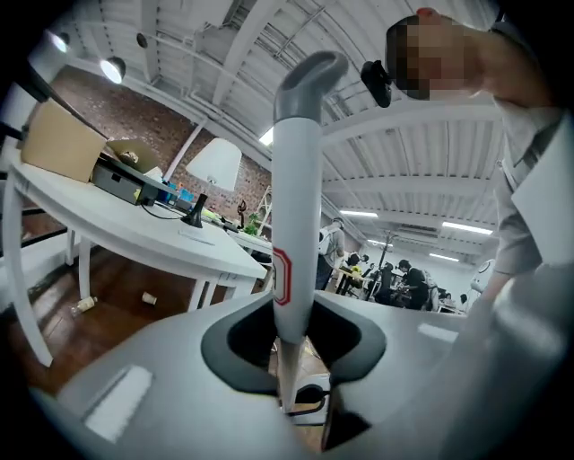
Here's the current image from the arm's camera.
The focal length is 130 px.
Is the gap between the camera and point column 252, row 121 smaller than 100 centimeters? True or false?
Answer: false
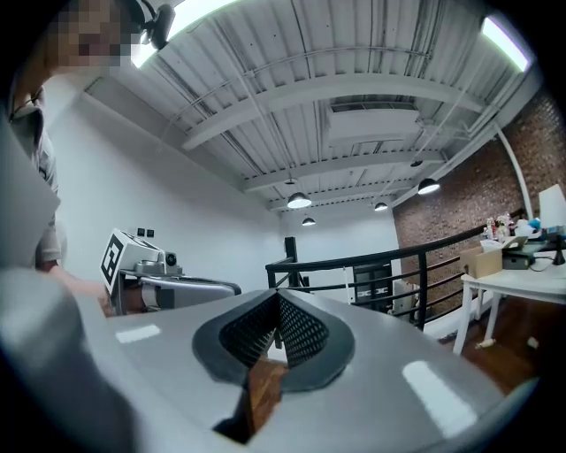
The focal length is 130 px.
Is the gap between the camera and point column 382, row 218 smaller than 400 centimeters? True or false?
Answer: false
